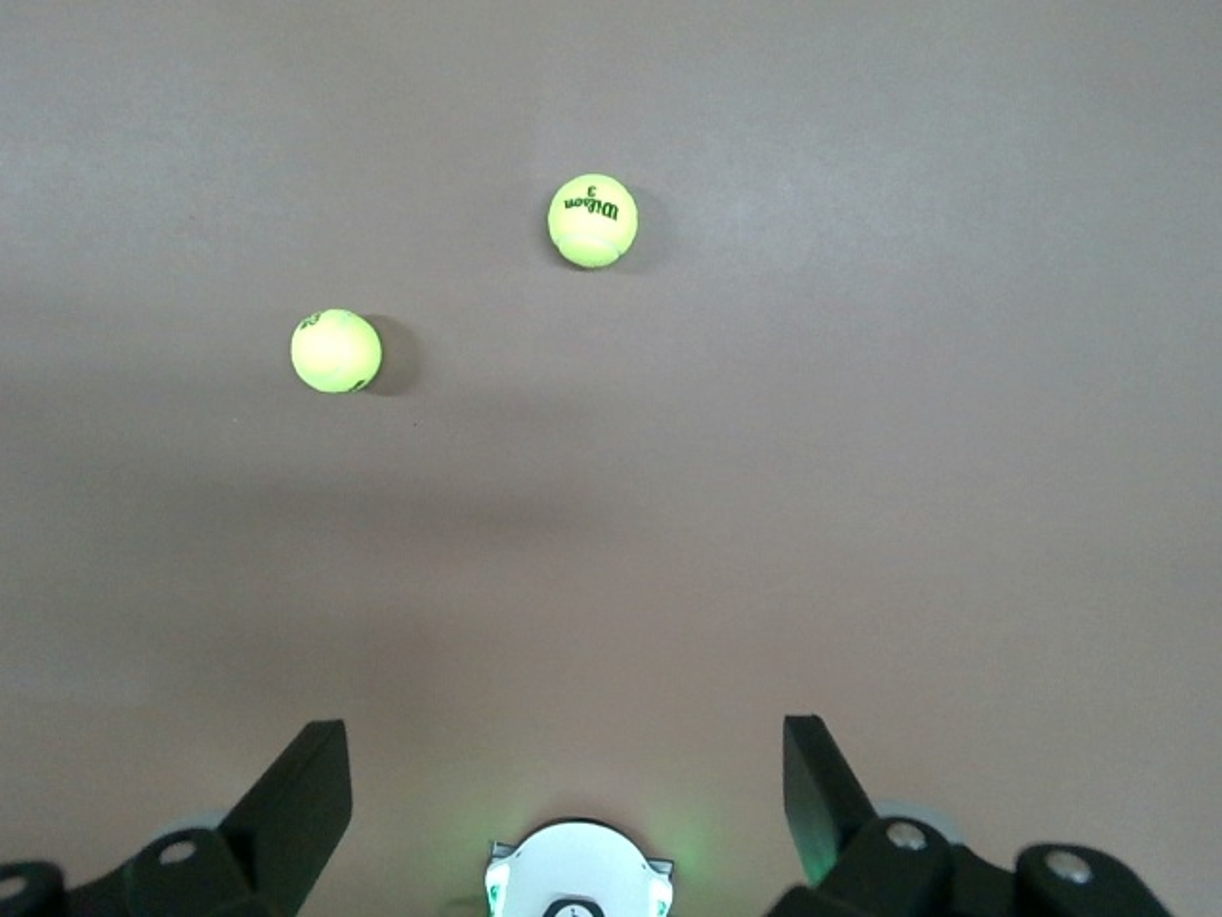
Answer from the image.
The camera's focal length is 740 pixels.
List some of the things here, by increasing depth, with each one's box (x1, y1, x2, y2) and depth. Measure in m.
1. yellow tennis ball: [548, 174, 638, 267], 0.543 m
2. yellow tennis ball: [290, 309, 382, 394], 0.565 m

